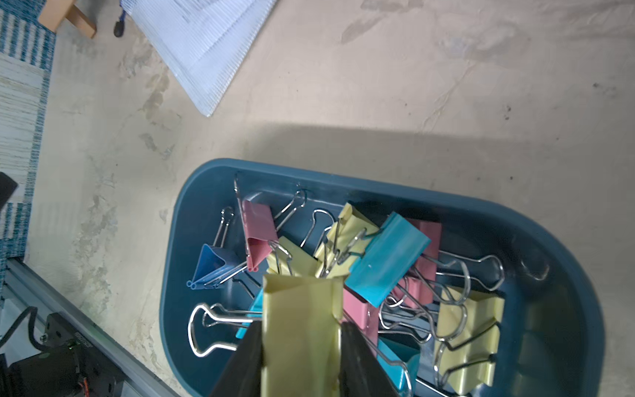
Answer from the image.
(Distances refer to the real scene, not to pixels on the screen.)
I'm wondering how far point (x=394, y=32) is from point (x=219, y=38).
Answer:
About 18.5 cm
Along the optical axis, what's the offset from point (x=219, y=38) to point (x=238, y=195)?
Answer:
About -3.7 cm
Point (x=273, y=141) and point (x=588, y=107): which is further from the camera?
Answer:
Point (x=273, y=141)
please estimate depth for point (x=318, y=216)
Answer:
About 21.6 cm
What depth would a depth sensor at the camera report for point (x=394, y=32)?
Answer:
About 20.0 cm
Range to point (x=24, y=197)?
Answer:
About 47.3 cm
